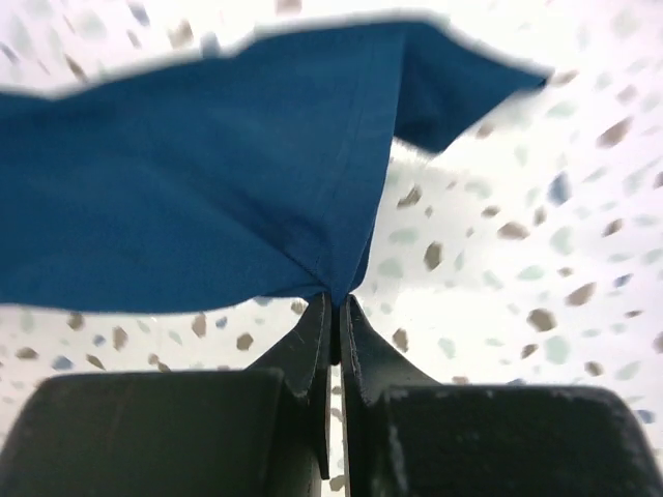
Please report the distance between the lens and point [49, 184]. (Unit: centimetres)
around 27.6 centimetres

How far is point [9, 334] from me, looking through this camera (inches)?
around 13.7 inches

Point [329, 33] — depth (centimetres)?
around 28.4 centimetres

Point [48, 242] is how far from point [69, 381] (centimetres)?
around 29.7 centimetres

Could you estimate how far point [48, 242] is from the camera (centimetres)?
around 27.3 centimetres

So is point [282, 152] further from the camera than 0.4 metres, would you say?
no

